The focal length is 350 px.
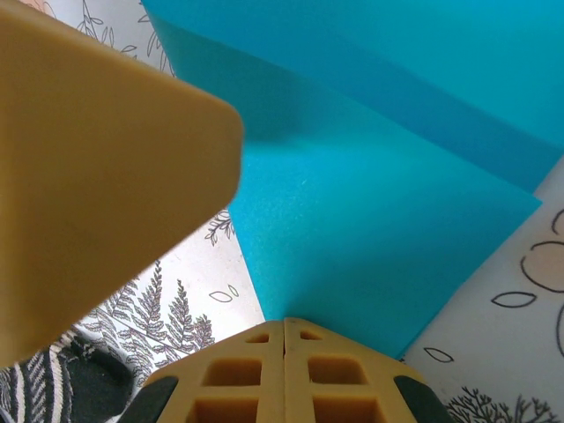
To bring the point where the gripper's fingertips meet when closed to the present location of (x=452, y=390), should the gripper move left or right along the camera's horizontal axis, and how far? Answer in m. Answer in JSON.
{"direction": "right", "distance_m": 0.035}

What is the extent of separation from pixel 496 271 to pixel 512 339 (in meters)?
0.013

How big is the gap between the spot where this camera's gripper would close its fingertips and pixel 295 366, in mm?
26

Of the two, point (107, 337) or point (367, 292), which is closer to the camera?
point (367, 292)

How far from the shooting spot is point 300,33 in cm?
7.8

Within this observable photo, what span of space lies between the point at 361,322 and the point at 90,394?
128 mm

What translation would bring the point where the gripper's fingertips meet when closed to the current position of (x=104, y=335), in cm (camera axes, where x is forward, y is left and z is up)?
(6.0, 8.0, -2.1)

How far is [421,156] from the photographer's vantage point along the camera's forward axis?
2.65 inches

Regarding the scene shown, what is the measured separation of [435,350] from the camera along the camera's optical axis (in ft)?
0.242

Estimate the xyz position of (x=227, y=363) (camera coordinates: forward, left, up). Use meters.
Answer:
(0.072, 0.011, -0.032)

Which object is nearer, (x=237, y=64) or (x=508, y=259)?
(x=508, y=259)

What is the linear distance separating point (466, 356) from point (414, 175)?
1.52 inches

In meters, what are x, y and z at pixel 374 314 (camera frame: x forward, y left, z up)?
(0.079, -0.021, -0.024)

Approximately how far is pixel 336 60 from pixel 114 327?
138 mm

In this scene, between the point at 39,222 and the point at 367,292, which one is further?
the point at 367,292

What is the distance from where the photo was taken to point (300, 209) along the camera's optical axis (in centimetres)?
8.4

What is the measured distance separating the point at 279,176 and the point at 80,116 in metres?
0.056

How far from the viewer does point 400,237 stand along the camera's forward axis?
0.072 metres

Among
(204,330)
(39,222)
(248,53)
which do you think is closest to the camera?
(39,222)

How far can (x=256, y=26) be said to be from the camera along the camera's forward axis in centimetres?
8.4

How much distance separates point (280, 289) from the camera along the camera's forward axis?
9.2cm

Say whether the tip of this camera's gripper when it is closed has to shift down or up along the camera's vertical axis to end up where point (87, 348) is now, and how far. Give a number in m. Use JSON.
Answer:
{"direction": "down", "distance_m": 0.028}

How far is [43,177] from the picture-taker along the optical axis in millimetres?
31

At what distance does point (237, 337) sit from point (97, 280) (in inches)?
1.89

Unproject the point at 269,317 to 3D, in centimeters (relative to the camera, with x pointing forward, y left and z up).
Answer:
(9.5, 0.4, -2.9)

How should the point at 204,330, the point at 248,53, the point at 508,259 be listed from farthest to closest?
the point at 204,330 > the point at 248,53 > the point at 508,259

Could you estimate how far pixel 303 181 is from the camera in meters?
0.082
